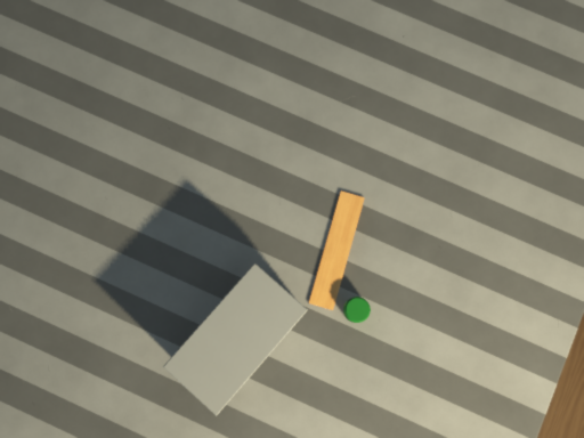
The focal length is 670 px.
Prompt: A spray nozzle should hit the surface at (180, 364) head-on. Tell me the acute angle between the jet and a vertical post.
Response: 0°.

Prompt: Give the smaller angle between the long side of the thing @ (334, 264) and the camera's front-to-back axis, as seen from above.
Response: 13°.

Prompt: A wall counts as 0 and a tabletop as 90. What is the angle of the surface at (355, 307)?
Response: 89°.

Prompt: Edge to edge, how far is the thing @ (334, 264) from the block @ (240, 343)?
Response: 0.8 cm.

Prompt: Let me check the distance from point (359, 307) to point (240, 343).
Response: 11.9 cm.

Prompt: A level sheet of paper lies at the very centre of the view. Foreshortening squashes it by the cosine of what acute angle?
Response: 9°.

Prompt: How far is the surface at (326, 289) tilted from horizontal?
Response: 0°.

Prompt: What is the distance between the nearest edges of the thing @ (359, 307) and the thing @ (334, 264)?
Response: 0.8 cm.

